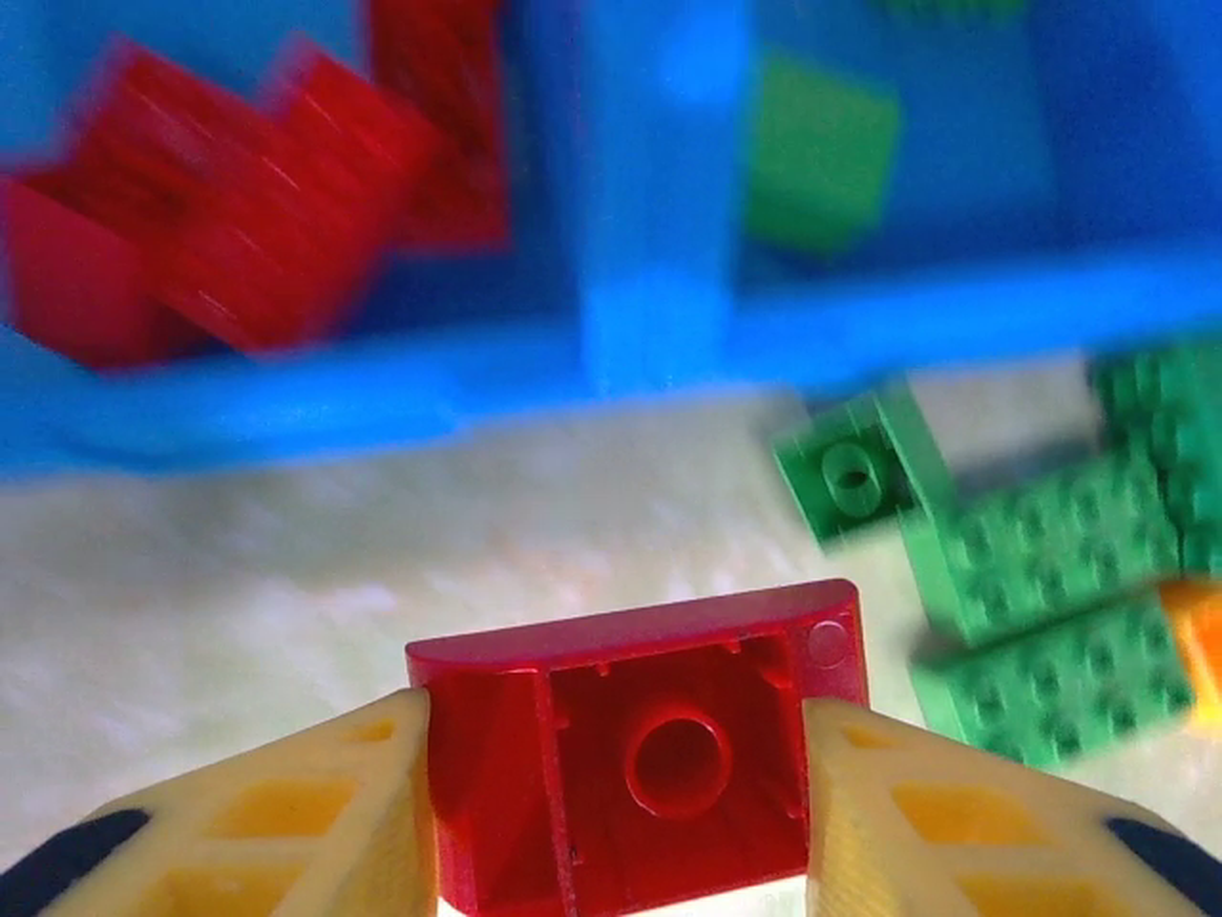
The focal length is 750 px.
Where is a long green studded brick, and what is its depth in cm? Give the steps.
Position in the image: (1058, 692)
Edge pixels: (1034, 630), (1074, 758)
Apparent size = √((1074 - 1034)² + (758 - 630)²) = 134 px
Real size ≈ 3.2 cm
Distance from the camera = focal length × real size / apparent size = 750 × 3.2 / 134 = 17.9 cm
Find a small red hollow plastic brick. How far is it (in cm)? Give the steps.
Position in the image: (270, 266)
Edge pixels: (222, 339), (375, 90)
Apparent size = √((375 - 222)² + (339 - 90)²) = 292 px
Real size ≈ 6.3 cm
Distance from the camera = focal length × real size / apparent size = 750 × 6.3 / 292 = 16.2 cm
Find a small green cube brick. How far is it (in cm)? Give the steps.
Position in the image: (825, 134)
Edge pixels: (801, 249), (834, 74)
Apparent size = √((834 - 801)² + (249 - 74)²) = 178 px
Real size ≈ 4.3 cm
Distance from the camera = focal length × real size / apparent size = 750 × 4.3 / 178 = 18.1 cm
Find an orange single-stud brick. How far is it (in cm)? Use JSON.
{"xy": [1194, 602], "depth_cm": 19.5}
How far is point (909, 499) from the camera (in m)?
0.185
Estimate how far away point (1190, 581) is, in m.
0.202
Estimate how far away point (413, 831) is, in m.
0.068
